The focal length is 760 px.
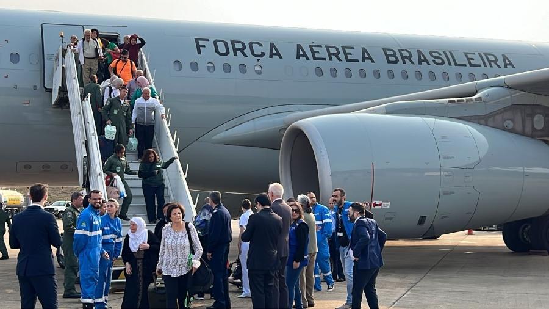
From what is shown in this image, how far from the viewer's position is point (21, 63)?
12664 millimetres

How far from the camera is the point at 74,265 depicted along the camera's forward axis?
920cm

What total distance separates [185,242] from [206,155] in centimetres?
684

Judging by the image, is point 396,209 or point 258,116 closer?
point 396,209

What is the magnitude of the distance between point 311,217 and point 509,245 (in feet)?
24.1

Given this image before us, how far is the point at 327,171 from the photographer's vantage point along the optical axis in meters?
10.9

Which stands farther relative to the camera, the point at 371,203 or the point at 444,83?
the point at 444,83

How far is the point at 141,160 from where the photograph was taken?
412 inches

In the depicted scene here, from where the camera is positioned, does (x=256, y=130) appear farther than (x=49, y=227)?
Yes

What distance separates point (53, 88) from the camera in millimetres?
12508

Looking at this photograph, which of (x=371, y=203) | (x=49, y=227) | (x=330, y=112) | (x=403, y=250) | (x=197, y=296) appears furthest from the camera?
(x=403, y=250)

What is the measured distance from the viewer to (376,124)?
37.8 feet

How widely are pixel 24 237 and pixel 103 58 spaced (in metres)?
6.34

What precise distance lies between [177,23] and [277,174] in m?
3.37

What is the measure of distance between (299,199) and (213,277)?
141cm

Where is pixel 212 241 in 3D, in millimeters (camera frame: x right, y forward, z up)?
(-665, 8156, -934)

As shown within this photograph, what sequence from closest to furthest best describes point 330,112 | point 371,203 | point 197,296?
point 197,296, point 371,203, point 330,112

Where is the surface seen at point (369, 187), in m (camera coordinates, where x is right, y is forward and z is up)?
(1.37, 10.92, -0.48)

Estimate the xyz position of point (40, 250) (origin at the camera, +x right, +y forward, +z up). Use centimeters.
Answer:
(-200, 647, -82)

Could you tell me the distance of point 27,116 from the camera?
12.6 m

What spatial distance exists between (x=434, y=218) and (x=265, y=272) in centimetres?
492

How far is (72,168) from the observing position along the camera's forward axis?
13312 millimetres

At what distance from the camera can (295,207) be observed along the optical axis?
26.3ft
